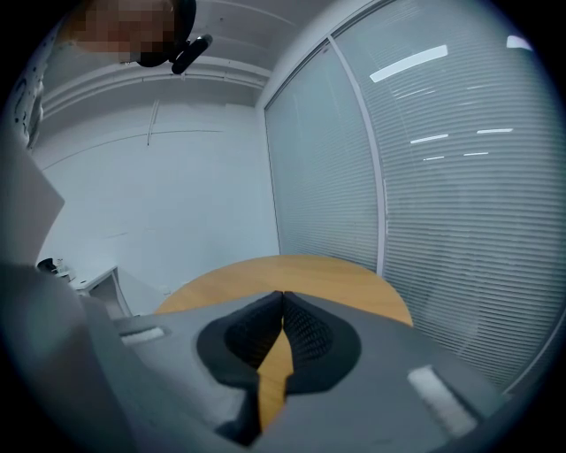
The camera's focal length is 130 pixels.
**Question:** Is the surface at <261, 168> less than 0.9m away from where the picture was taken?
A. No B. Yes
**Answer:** A

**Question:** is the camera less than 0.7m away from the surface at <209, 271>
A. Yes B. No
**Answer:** B

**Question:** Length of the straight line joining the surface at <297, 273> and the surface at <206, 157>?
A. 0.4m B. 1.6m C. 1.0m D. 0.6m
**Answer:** B

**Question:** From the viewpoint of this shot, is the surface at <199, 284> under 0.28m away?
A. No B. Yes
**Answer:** A

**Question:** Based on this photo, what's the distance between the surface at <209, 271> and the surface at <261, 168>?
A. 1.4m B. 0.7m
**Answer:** A

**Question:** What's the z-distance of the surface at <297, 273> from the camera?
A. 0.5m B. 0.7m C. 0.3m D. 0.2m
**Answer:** B

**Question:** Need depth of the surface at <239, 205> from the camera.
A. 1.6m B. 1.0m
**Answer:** A

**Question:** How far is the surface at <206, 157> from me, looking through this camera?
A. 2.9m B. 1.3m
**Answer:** B

